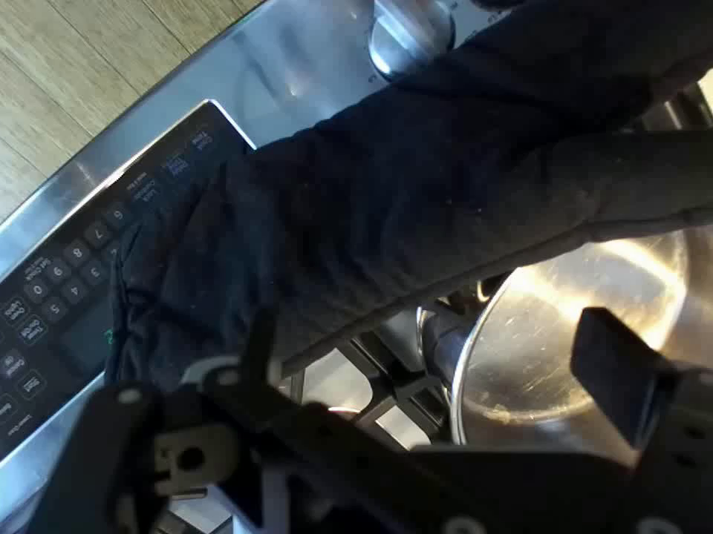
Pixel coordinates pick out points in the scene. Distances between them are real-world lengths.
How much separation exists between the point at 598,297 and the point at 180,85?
31.4cm

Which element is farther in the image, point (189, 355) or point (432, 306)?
point (432, 306)

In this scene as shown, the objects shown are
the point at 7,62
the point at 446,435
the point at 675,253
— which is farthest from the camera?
the point at 7,62

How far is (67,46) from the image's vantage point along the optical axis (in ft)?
3.65

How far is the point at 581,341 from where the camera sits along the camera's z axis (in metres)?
0.16

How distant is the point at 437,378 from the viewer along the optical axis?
357 millimetres

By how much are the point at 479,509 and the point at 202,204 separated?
10.28 inches

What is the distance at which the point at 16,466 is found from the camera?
365mm

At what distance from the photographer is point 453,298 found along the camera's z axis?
34.8 cm

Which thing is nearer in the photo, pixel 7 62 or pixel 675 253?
pixel 675 253

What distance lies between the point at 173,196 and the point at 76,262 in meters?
0.08

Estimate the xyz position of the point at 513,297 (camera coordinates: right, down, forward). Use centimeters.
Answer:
(10.7, 2.1, 38.1)

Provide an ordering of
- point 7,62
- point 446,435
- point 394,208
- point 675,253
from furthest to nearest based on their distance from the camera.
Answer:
point 7,62
point 446,435
point 675,253
point 394,208

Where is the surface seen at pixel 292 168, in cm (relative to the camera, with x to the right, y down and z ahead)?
(-3.4, -5.2, 28.7)

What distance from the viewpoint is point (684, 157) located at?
0.669ft

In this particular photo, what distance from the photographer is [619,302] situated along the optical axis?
1.288 feet

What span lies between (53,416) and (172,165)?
0.628 ft

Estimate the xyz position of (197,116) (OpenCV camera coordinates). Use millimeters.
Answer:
(-101, -95, 339)

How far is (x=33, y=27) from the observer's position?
3.571ft

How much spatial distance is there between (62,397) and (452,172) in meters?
0.30

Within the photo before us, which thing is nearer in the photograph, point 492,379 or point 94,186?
point 94,186

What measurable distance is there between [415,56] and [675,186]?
0.530 feet

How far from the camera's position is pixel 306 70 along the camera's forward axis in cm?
33.5
